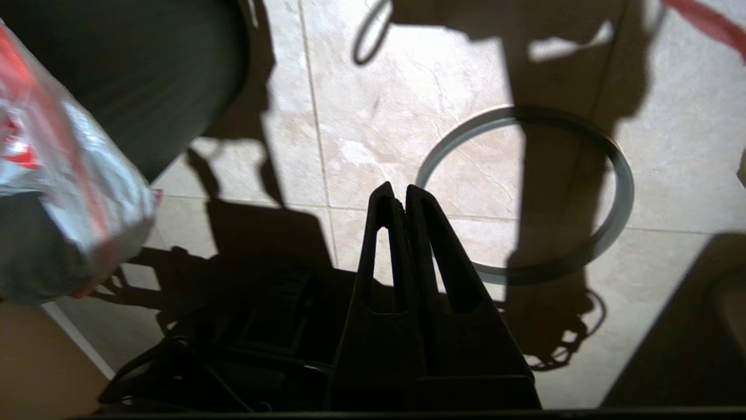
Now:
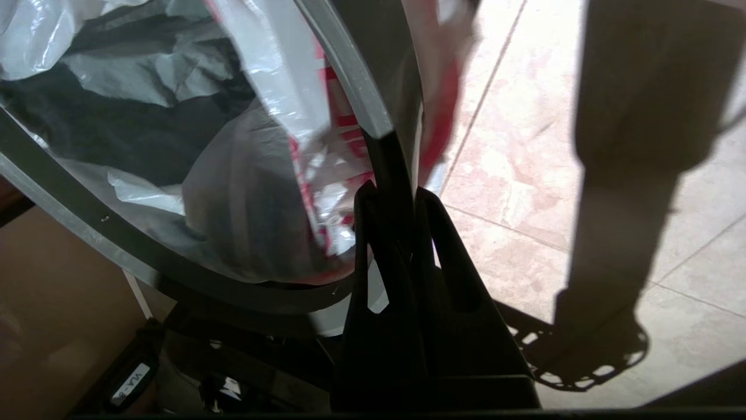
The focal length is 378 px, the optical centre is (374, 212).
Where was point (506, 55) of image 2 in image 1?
[310, 50]
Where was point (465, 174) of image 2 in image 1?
[337, 172]
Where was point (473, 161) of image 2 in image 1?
[337, 156]
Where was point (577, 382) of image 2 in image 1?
[555, 357]
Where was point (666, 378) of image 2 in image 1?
[631, 323]
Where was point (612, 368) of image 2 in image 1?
[576, 330]
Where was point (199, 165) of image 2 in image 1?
out of view
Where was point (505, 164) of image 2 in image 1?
[364, 149]
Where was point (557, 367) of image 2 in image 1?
[527, 346]
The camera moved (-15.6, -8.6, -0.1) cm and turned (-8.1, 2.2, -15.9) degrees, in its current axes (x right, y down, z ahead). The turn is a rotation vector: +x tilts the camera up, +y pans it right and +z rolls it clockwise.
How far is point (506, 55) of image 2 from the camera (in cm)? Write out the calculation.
In image 1: (310, 50)
Lens distortion: small
Corrected for the turn = (310, 50) rotated by (8.1, -2.2, 15.9) degrees = (348, -33)
Shift in x = 348 - 506 = -158 px
Pixels from centre = 348 - 374 = -26 px
Depth = (focal length * move right - pixels from centre * move ahead) / shift = (378 * (-15.6) - (-26) * (-0.1)) / (-158) = (-5896.8 - 2.6) / (-158) = -5899.4 / (-158) = 37.3 cm
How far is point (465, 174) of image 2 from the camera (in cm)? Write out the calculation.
In image 1: (337, 172)
Lens distortion: small
Corrected for the turn = (337, 172) rotated by (8.1, -2.2, 15.9) degrees = (342, 106)
Shift in x = 342 - 465 = -123 px
Pixels from centre = 342 - 374 = -32 px
Depth = (focal length * move right - pixels from centre * move ahead) / shift = (378 * (-15.6) - (-32) * (-0.1)) / (-123) = (-5896.8 - 3.2) / (-123) = -5900 / (-123) = 48.0 cm
